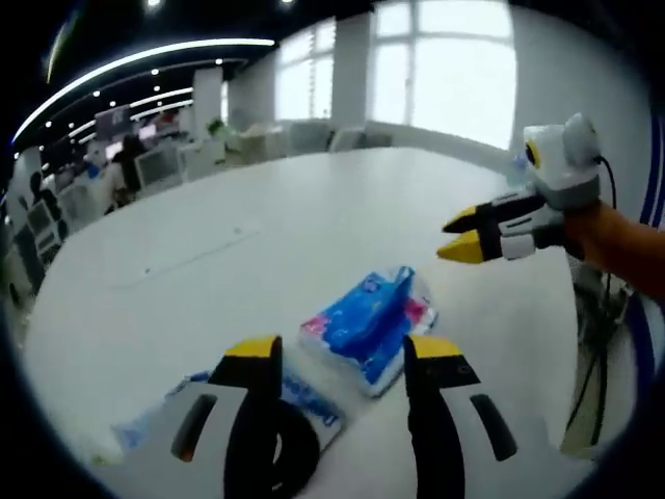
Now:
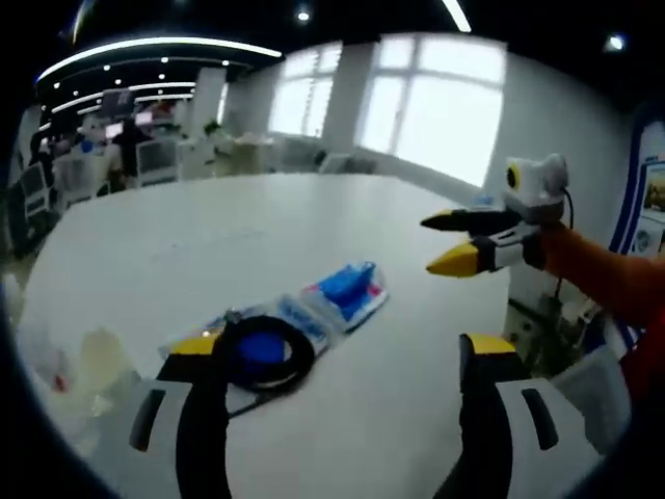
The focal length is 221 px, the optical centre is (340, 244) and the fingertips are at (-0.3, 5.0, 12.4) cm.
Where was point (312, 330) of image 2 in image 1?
[315, 409]
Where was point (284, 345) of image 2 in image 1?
[276, 441]
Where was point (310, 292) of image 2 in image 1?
[313, 336]
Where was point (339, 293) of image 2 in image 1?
[358, 336]
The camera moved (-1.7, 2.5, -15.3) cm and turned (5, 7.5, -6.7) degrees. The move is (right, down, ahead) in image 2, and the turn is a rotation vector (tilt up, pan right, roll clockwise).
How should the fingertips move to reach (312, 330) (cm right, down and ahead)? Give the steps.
Match in image 1: (315, 409)
Lens distortion: too large to triangulate
Depth ≈ 27.7 cm
Right of the camera ≈ -3.8 cm
Down from the camera ≈ 11.5 cm
Offset = (right, down, depth) - fingertips = (-3.8, 11.5, 27.7) - (-0.3, 5.0, 12.4) = (-3.5, 6.5, 15.3) cm
Between the fingers? no
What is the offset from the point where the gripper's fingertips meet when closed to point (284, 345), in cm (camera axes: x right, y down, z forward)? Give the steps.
Match in image 1: (276, 441)
Lens distortion: too large to triangulate
Depth ≈ 25.3 cm
Right of the camera ≈ -7.2 cm
Down from the camera ≈ 12.9 cm
Offset = (right, down, depth) - fingertips = (-7.2, 12.9, 25.3) - (-0.3, 5.0, 12.4) = (-6.9, 7.9, 12.9) cm
Between the fingers? no
